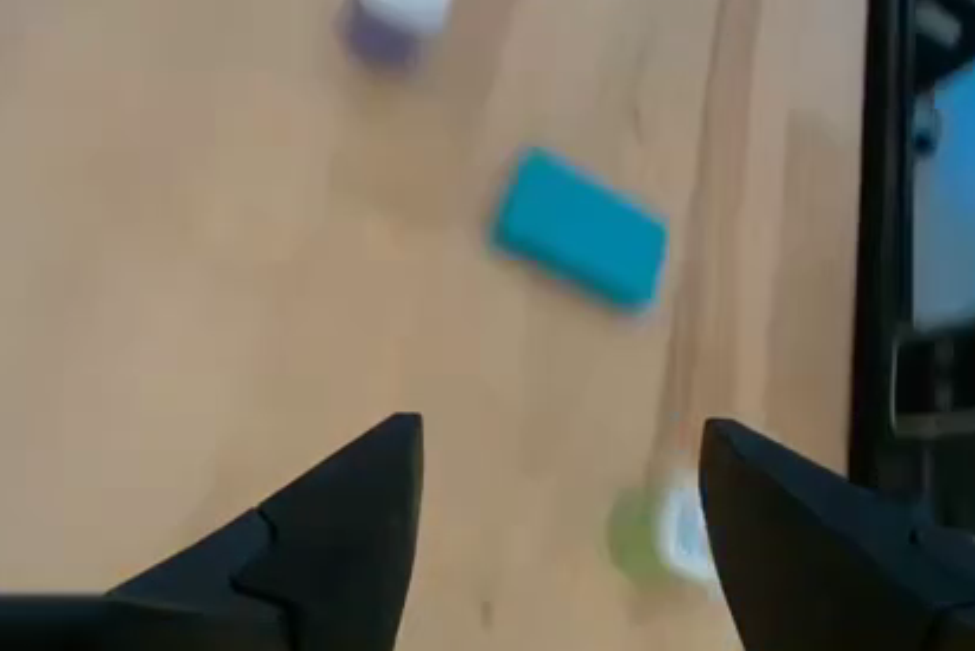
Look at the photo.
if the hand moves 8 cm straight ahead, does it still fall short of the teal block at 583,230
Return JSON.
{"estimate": true}
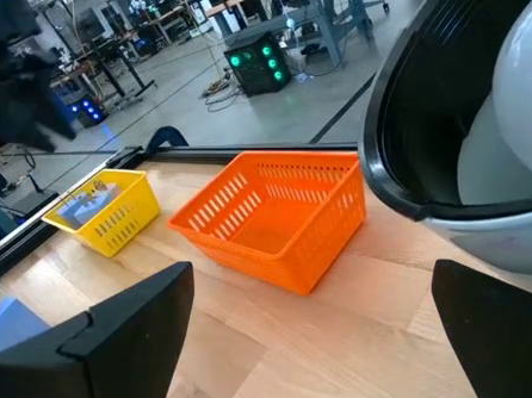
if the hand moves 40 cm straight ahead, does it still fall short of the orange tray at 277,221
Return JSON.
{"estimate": false}
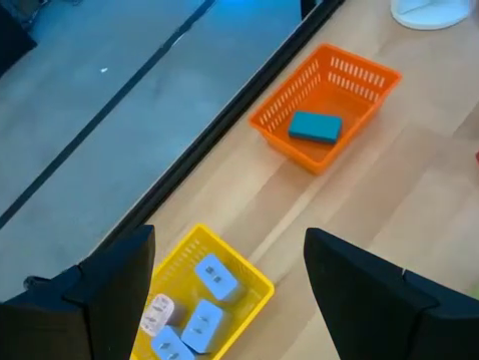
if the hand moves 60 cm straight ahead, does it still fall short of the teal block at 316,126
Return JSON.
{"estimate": false}
